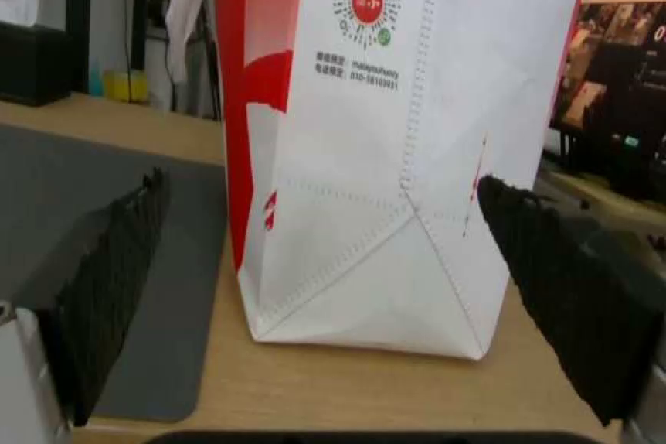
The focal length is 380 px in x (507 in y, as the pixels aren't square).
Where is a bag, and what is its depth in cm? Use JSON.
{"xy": [403, 138], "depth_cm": 25.4}
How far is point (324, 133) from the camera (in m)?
0.251
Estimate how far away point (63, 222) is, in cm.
35.9
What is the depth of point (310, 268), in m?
0.265
